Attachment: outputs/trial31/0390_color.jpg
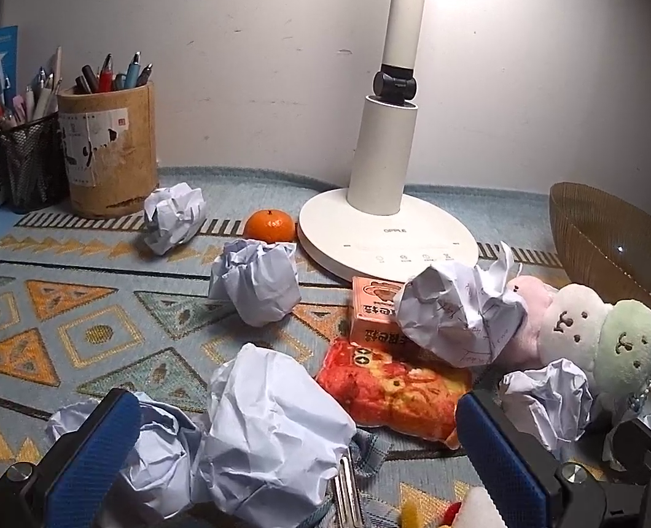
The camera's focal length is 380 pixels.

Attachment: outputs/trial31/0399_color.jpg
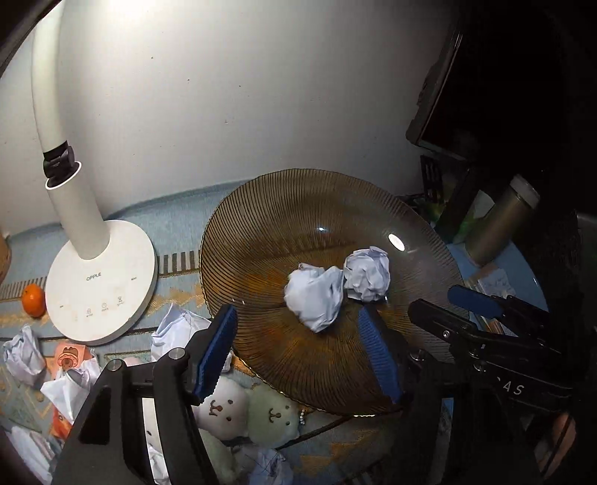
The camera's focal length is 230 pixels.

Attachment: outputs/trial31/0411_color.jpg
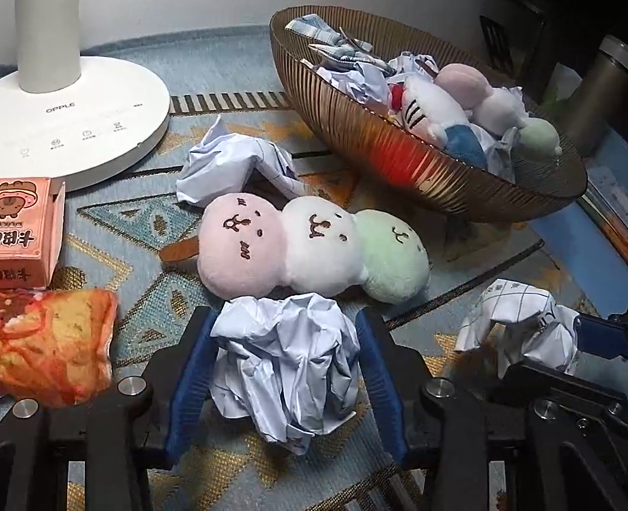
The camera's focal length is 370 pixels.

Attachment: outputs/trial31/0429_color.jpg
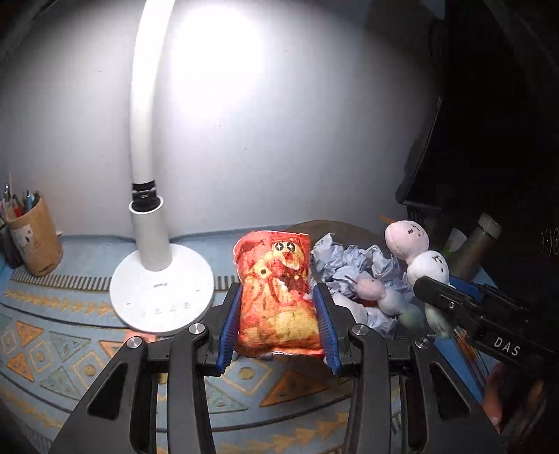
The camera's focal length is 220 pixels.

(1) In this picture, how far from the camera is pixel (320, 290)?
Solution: Pixel (320, 290) sits about 114 mm away.
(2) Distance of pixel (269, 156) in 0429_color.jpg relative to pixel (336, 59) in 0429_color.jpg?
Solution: approx 187 mm
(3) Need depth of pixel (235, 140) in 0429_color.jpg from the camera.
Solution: That's 280 mm.
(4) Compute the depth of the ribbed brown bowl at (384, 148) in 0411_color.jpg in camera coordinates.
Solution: It's 175 mm away.
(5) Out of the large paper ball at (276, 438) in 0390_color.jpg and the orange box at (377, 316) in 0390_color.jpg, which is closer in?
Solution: The closer one is the large paper ball.
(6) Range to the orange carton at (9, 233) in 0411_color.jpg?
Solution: Depth: 120 mm.
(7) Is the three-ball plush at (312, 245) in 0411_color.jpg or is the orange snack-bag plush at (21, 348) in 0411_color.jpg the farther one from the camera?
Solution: Looks like the three-ball plush.
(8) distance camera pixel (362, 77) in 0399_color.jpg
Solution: Around 230 mm.
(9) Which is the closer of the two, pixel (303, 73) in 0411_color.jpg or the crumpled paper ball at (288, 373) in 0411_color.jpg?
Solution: The crumpled paper ball at (288, 373) in 0411_color.jpg, by the look of it.
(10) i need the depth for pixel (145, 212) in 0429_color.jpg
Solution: Its depth is about 220 mm.
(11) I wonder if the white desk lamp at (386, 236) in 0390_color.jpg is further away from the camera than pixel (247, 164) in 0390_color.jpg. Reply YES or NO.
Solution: NO
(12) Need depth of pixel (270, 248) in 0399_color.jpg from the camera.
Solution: I'd estimate 261 mm.
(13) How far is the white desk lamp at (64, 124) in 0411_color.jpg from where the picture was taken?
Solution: Close to 179 mm.
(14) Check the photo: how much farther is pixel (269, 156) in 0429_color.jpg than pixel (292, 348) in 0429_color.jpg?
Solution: Roughly 205 mm.
